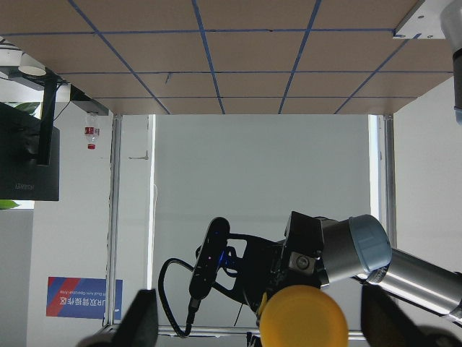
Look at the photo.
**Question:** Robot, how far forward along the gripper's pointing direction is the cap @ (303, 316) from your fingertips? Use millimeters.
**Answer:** 20 mm

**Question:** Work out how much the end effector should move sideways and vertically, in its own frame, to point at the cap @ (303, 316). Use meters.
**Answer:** right by 0.027 m and down by 0.022 m

